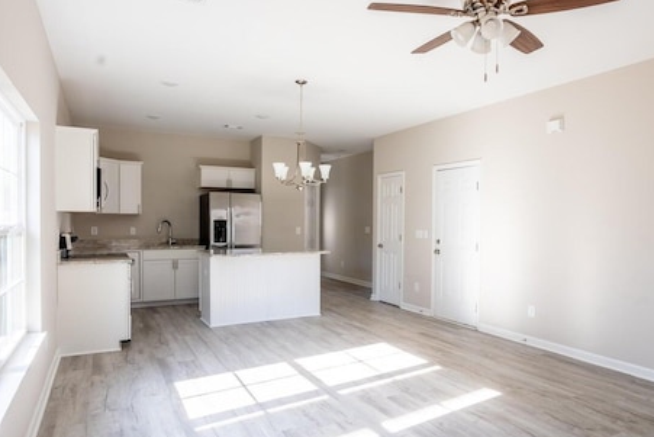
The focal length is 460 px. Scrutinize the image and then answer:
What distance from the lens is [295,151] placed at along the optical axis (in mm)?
8023

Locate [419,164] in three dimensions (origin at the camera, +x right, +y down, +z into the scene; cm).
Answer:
(136, -77, 658)

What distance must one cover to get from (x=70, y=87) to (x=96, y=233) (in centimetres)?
282

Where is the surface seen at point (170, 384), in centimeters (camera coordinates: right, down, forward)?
(-126, 134, 379)

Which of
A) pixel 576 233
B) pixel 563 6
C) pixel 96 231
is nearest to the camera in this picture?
pixel 563 6

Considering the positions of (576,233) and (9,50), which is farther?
(576,233)

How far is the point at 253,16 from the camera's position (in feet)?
10.9

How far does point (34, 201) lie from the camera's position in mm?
3315

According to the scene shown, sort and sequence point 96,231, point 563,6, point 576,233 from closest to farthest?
1. point 563,6
2. point 576,233
3. point 96,231

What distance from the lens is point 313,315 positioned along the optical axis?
6234mm

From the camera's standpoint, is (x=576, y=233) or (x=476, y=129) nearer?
(x=576, y=233)

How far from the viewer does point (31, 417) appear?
2.88 m

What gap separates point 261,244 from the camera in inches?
307

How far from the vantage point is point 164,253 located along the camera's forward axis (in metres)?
7.22

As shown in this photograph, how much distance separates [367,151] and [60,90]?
5533 mm

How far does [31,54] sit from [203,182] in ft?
15.3

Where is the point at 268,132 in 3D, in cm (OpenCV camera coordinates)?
(-91, -137, 754)

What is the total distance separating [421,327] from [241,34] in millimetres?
3905

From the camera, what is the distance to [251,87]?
16.4 feet

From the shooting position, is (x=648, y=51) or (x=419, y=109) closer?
(x=648, y=51)

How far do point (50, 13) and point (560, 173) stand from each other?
4538 mm

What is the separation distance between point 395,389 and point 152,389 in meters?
1.90

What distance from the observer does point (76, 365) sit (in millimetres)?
4335
